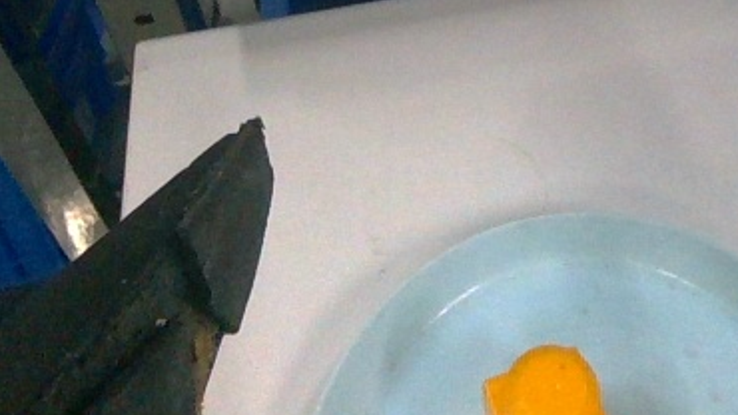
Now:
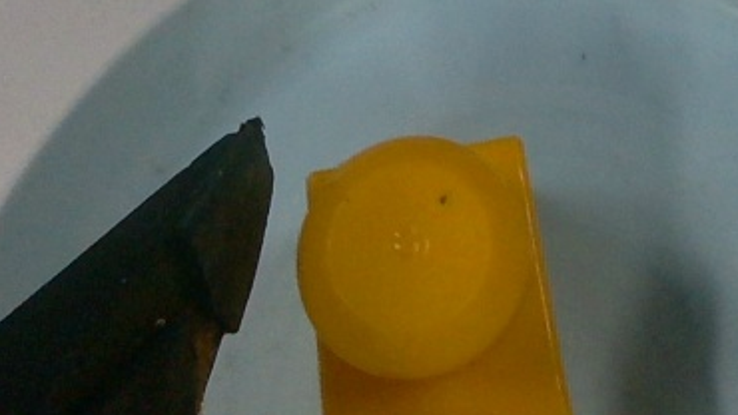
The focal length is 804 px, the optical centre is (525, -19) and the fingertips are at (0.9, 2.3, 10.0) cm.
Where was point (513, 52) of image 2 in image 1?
[546, 314]
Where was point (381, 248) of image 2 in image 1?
[543, 390]
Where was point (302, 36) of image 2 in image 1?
[430, 325]
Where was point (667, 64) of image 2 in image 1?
[630, 307]
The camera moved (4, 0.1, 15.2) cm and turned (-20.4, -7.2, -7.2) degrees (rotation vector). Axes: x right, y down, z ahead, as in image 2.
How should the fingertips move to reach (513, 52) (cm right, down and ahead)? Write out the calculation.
Same point in image 1: (546, 314)
Lens distortion: small
With the camera's turn undone = (546, 314) rotated by (20.4, 7.2, 7.2) degrees = (621, 18)
Shift in x = 621 - 513 = 108 px
Pixels from centre = 621 - 525 = 96 px
Depth = (focal length * move right - pixels from centre * move ahead) / shift = (804 * 4 - 96 * 15.2) / 108 = (3216 - 1459.2) / 108 = 1756.8 / 108 = 16.3 cm
Right of the camera = (x - centre x) * depth / focal length = (513 - 525) * 16.3 / 804 = -0.2 cm
Down from the camera = (y - centre y) * depth / focal length = (52 - (-19)) * 16.3 / 804 = 1.4 cm
From the fingertips = (right, down, depth) - fingertips = (-0.2, 1.4, 16.3) - (0.9, 2.3, 10.0) = (-1.1, -0.9, 6.3) cm
Between the fingers? no
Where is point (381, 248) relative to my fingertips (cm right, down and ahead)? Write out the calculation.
Same point in image 1: (543, 390)
Lens distortion: small
With the camera's turn undone = (543, 390) rotated by (20.4, 7.2, 7.2) degrees = (609, 81)
Shift in x = 609 - 381 = 228 px
Pixels from centre = 609 - 525 = 84 px
Depth = (focal length * move right - pixels from centre * move ahead) / shift = (804 * 4 - 84 * 15.2) / 228 = (3216 - 1276.8) / 228 = 1939.2 / 228 = 8.5 cm
Right of the camera = (x - centre x) * depth / focal length = (381 - 525) * 8.5 / 804 = -1.5 cm
Down from the camera = (y - centre y) * depth / focal length = (248 - (-19)) * 8.5 / 804 = 2.8 cm
From the fingertips = (right, down, depth) - fingertips = (-1.5, 2.8, 8.5) - (0.9, 2.3, 10.0) = (-2.4, 0.5, -1.5) cm
Between the fingers? maybe
